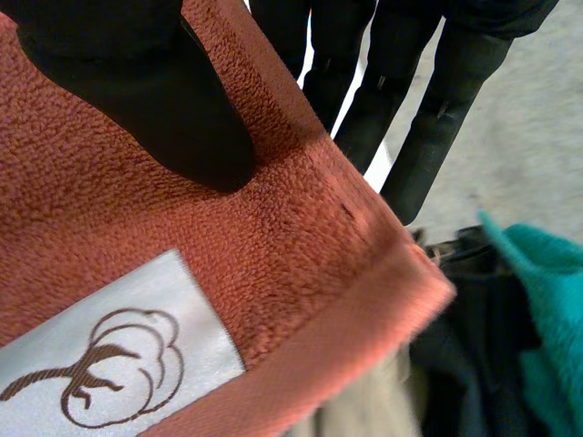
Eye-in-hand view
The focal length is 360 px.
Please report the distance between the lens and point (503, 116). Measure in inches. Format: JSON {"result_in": 19.7}
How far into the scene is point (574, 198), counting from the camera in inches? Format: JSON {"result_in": 19.0}
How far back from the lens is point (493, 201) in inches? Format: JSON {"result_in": 20.9}
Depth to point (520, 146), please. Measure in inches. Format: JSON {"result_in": 19.7}
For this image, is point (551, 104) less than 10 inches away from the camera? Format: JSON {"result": false}
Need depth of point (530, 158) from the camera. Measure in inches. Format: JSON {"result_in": 19.6}
